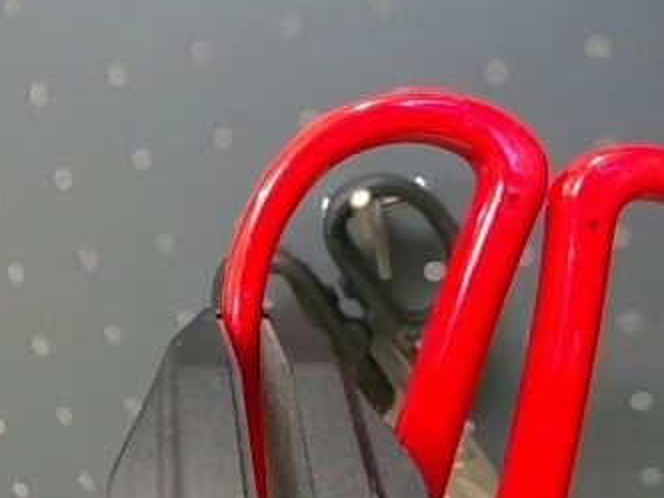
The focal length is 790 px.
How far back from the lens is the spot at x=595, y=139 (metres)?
It's 0.198m away.
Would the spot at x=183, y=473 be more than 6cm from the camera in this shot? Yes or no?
Yes
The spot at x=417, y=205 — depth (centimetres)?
20.3cm or so.
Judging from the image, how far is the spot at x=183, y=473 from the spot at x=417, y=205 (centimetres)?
Just about 12.9cm.
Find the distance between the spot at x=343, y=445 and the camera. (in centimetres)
9.1cm from the camera.
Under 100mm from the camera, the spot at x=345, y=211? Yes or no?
No
